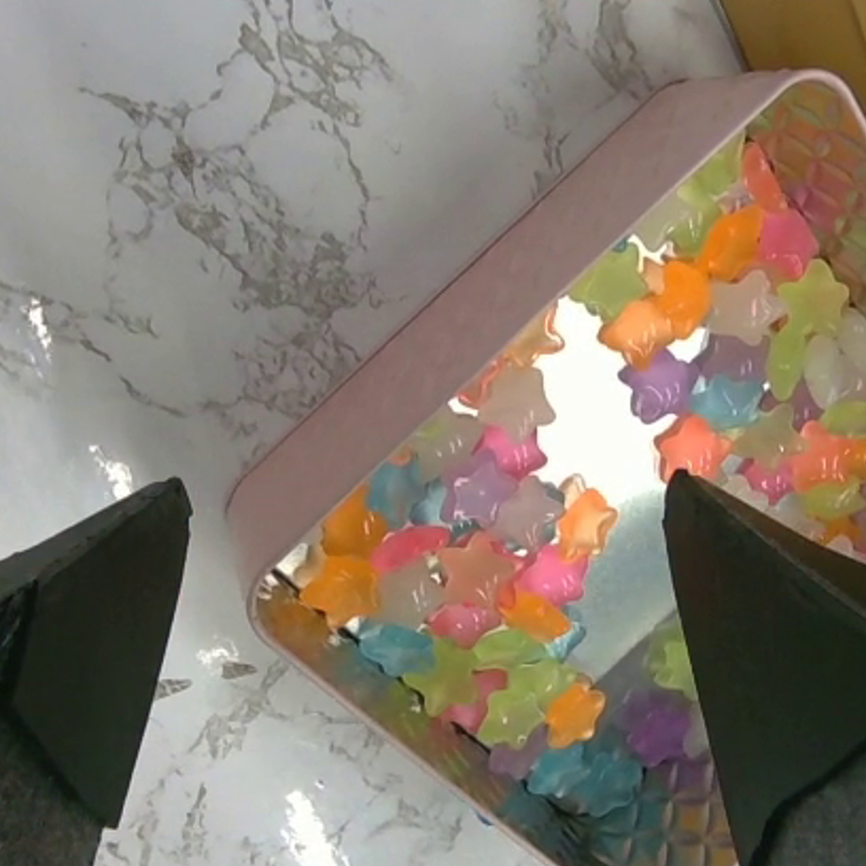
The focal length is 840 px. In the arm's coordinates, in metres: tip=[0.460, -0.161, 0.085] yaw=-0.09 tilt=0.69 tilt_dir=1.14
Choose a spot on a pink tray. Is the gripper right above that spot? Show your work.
Pink tray: pixel (663, 850)
Where the gripper would land: (385, 449)
Error right in the image ~ 0.085 m
Error up in the image ~ -0.138 m
Image right, in the arm's axes = (cos(yaw), sin(yaw)) = (cos(-0.09), sin(-0.09)) = (0.996, -0.090)
Image up, in the arm's axes = (-sin(yaw), cos(yaw)) = (0.090, 0.996)
Move = error right * image right + error up * image up = 0.085 * (0.996, -0.090) + (-0.138) * (0.090, 0.996) = (0.072, -0.145) m
New position = tip + move = (0.460, -0.161) + (0.072, -0.145) = (0.532, -0.306) m
Distance to move = sqrt(0.072**2 + (-0.145)**2) = 0.162 m
Lined up (within 0.02 m)? 0.162 >= 0.02, so no
